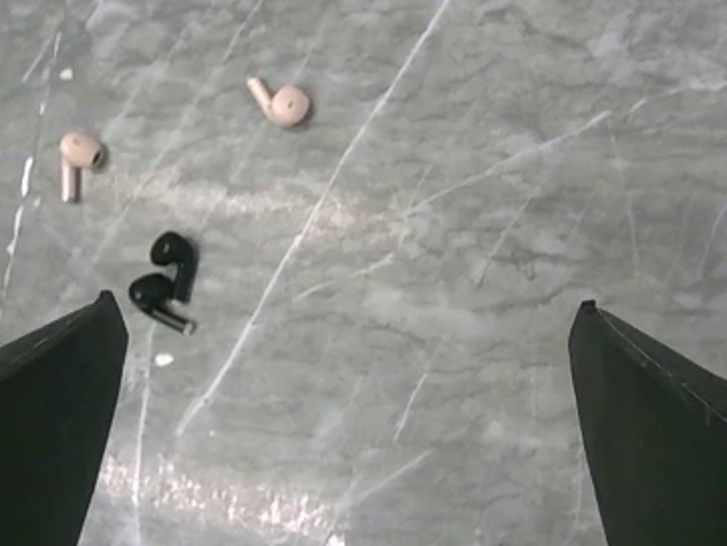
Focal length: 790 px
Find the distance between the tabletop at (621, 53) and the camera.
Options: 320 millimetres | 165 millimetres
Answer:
320 millimetres
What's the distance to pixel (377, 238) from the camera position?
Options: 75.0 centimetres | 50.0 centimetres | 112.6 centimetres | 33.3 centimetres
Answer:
33.3 centimetres
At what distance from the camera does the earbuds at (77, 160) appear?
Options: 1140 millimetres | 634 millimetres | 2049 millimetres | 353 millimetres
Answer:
353 millimetres
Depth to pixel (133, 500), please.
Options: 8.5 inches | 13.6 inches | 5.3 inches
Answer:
13.6 inches
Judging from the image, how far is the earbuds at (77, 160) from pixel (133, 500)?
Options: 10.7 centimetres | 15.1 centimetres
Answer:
15.1 centimetres
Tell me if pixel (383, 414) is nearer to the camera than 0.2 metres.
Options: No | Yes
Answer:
No
